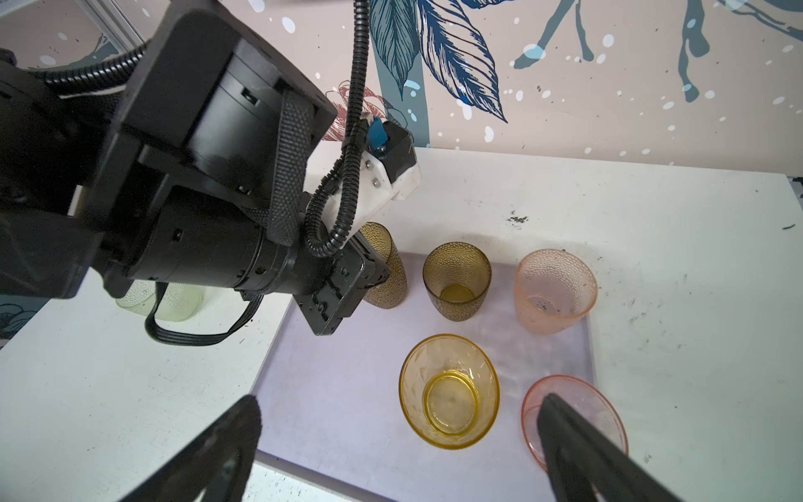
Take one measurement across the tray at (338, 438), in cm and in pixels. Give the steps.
Real span: about 39.1 cm
Opposite edges: (259, 374), (593, 380)
Span in pixels = sqrt((593 - 259)^2 + (380 - 374)^2) = 334 px
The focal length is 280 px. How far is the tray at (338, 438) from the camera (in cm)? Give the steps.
Depth = focal length * real span / span in pixels = 280 * 39.1 / 334 = 32.8 cm
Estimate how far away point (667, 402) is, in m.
0.28
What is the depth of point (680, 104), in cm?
38.6
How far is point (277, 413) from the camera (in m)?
0.34
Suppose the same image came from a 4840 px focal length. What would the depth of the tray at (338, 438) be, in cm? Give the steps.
Depth = focal length * real span / span in pixels = 4840 * 39.1 / 334 = 566.6 cm
